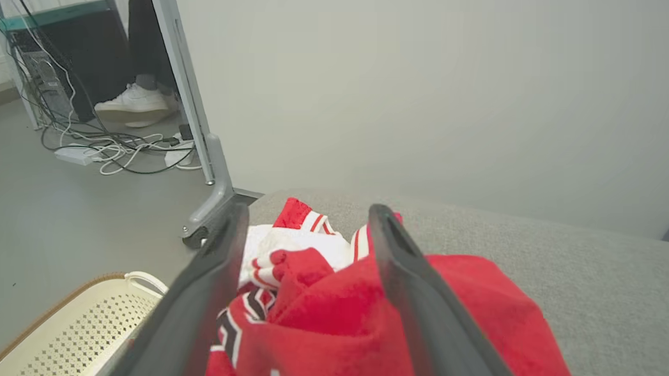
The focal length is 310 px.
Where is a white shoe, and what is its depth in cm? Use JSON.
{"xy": [140, 104], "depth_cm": 127.3}
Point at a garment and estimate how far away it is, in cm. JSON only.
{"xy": [310, 364], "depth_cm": 9.0}
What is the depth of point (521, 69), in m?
0.449
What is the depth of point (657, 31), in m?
0.363
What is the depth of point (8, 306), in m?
0.714
